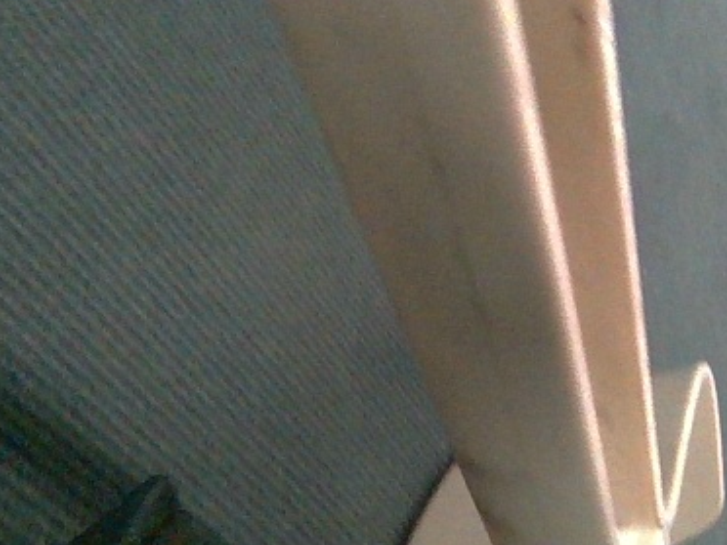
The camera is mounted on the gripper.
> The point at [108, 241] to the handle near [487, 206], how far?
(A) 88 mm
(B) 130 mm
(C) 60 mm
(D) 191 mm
A
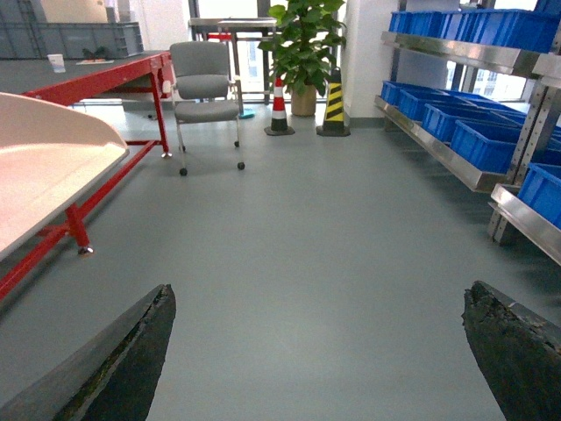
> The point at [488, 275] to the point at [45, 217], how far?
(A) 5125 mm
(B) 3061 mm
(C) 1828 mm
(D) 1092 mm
C
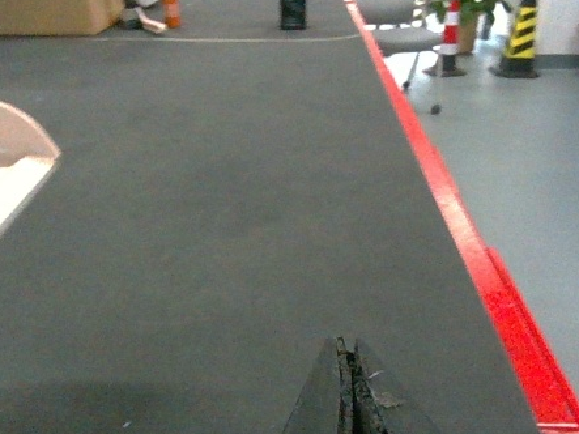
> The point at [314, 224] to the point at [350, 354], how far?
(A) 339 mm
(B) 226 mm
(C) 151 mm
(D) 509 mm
D
